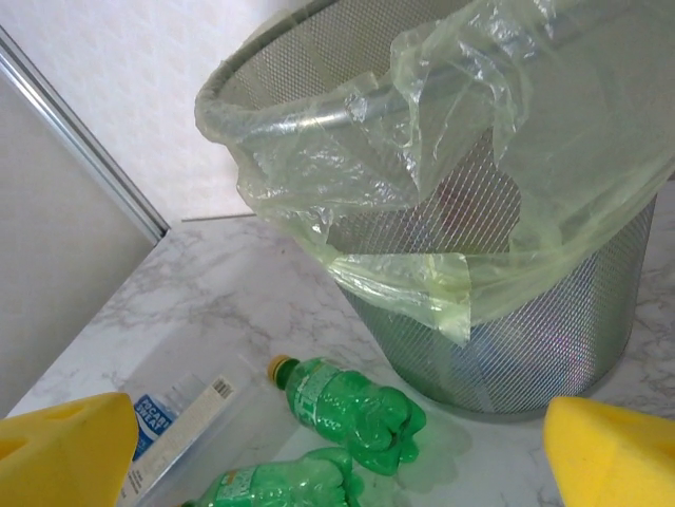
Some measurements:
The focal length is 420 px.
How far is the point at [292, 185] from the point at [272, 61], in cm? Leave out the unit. 17.3
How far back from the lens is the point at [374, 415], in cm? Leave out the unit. 30.2
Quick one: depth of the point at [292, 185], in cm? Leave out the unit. 17.5
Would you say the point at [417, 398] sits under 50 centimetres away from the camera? yep
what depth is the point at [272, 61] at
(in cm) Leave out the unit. 30.2
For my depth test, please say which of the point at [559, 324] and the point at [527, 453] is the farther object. point at [527, 453]
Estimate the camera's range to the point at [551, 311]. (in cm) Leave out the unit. 21.8
